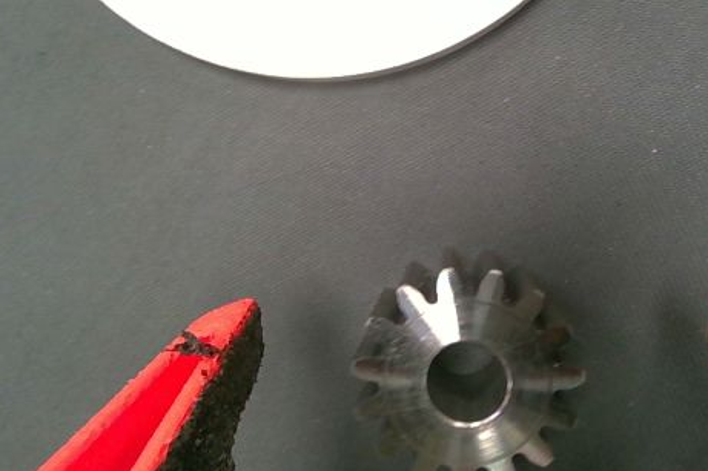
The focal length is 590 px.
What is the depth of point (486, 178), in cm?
13.2
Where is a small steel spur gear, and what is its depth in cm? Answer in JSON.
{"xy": [463, 370], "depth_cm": 12.0}
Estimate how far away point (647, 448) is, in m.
0.131
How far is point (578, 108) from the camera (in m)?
0.131
